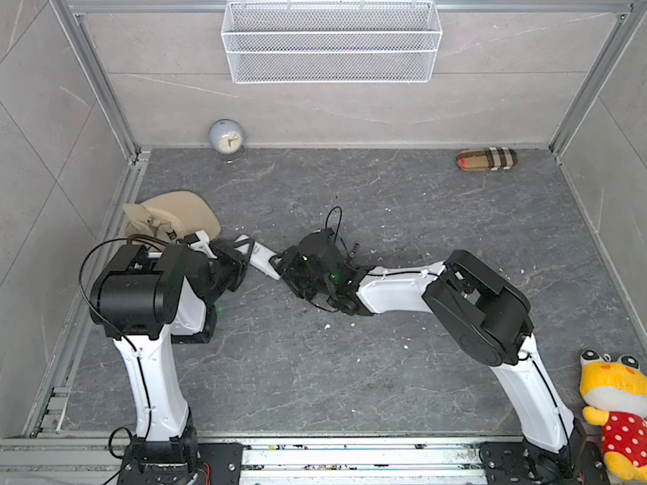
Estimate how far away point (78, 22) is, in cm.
95.8
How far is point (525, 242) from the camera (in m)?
1.05
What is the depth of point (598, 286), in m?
0.97
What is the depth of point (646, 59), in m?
0.95
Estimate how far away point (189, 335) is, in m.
0.76
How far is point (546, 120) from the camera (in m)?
1.21
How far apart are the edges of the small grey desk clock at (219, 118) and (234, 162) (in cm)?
12.3
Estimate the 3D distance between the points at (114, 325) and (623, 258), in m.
1.06
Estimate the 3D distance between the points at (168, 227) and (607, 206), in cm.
105.6
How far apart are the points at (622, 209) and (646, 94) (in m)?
0.26
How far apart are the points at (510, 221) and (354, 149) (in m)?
0.44
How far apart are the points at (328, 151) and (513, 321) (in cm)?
74.5
